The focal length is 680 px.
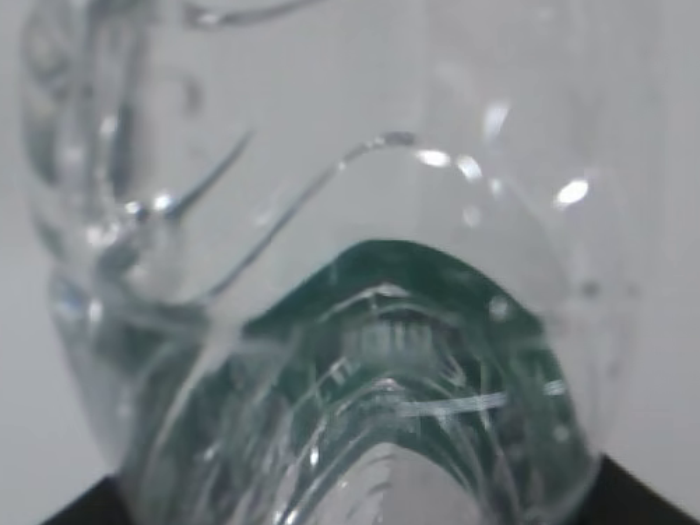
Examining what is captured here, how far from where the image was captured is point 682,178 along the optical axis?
328mm

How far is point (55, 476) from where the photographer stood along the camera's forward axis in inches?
15.66

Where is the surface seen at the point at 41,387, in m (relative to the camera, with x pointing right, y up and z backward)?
(-0.167, -0.068, -0.378)

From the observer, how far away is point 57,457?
0.397 metres

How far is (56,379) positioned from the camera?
386 mm

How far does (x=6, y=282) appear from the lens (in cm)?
34.0

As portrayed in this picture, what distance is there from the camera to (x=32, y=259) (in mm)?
350

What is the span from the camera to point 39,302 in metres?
0.362

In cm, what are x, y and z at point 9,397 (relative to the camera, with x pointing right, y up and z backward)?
(-17.6, -7.0, -36.1)

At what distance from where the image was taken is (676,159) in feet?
1.080

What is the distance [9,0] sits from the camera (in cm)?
30.4
